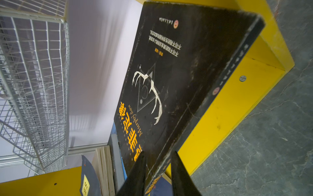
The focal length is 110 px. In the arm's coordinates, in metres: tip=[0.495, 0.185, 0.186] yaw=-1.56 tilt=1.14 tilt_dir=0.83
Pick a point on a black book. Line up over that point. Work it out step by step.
Black book: at (178, 76)
Where the gripper would land: (165, 155)
Offset right in the picture ≈ 0.021 m
Offset up in the picture ≈ 0.064 m
Picture right, in the arm's axes = (cos(yaw), sin(yaw)) = (cos(-1.56), sin(-1.56)) = (0.011, -1.000)
Picture up, in the arm's axes = (-sin(yaw), cos(yaw)) = (1.000, 0.011)
Move = offset right · picture right + offset up · picture up = 0.021 · (0.011, -1.000) + 0.064 · (1.000, 0.011) = (0.064, -0.020) m
Goal = tip + move = (0.495, 0.185) + (0.064, -0.020) = (0.559, 0.165) m
Length of the move = √(0.064² + (-0.020)²) = 0.067 m
Lined up to begin with (within 0.02 m)? 0.067 ≥ 0.02, so no
